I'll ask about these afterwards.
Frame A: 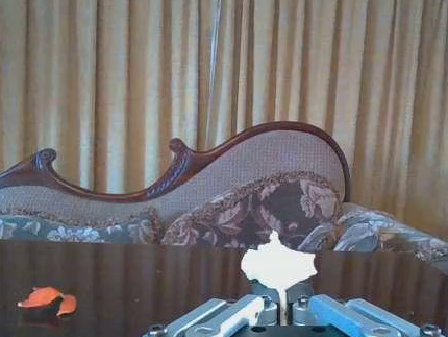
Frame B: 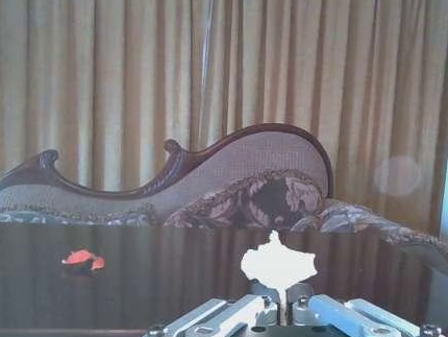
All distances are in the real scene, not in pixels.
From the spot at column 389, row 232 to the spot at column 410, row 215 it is 1.56 m.
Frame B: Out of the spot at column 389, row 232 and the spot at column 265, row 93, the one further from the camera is the spot at column 265, row 93.
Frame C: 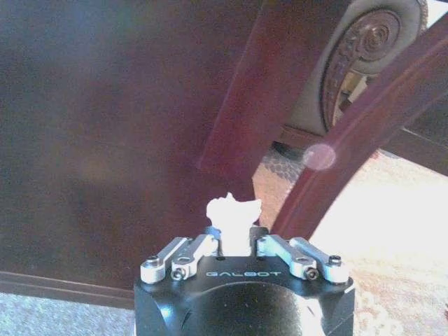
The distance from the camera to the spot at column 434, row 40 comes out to 0.29 m.
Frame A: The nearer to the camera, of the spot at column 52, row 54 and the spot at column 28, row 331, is the spot at column 28, row 331.
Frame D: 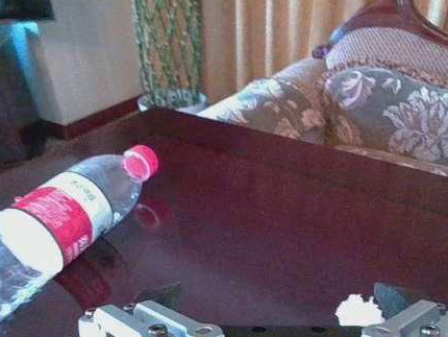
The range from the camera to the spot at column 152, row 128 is 0.58 m.
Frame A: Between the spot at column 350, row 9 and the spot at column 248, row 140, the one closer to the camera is the spot at column 248, row 140.
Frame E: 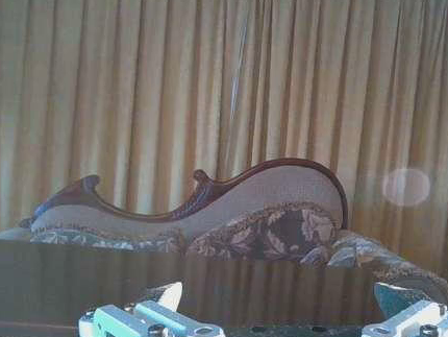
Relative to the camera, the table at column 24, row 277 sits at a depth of 0.75 m.
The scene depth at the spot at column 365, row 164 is 2.71 m.
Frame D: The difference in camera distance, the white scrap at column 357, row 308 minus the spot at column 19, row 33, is -2.08 m.
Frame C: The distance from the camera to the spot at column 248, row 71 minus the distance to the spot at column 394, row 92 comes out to 0.33 m.
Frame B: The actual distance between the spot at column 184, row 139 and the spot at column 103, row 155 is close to 0.49 m.
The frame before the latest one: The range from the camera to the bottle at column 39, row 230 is 0.30 m.
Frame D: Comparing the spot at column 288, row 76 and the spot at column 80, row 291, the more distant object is the spot at column 288, row 76.
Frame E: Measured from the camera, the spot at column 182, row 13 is 2.69 m away.
